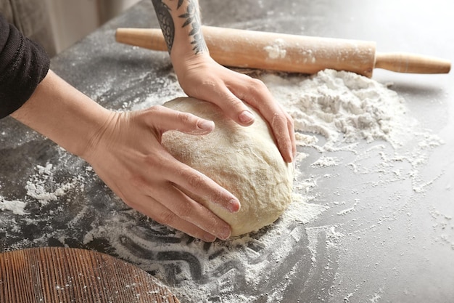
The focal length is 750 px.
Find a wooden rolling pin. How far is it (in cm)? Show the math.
Pixel: (292, 52)
Endpoints: (115, 35), (449, 67)
Span in the image = sqrt((449 - 115)^2 + (67 - 35)^2) = 336 px
Real span: about 39.2 cm
Depth = focal length * real span / span in the image = 750 * 39.2 / 336 = 87.5 cm
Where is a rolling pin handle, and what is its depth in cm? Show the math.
Pixel: (411, 63)
Endpoints: (375, 59), (450, 67)
Span in the image = sqrt((450 - 375)^2 + (67 - 59)^2) = 75 px
Real span: about 8.9 cm
Depth = focal length * real span / span in the image = 750 * 8.9 / 75 = 89.0 cm
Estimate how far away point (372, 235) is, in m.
0.713
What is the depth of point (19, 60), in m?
0.668
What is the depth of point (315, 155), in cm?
79.5
